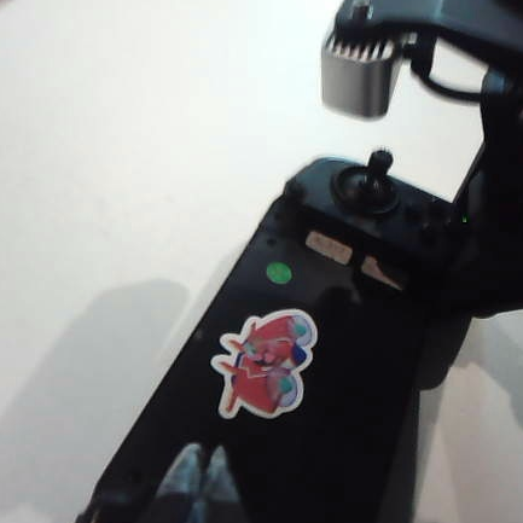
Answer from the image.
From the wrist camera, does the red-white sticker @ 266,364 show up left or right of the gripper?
Right
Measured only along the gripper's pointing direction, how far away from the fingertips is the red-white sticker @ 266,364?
8.3 cm
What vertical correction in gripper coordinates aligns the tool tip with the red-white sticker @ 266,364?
4.7 cm down
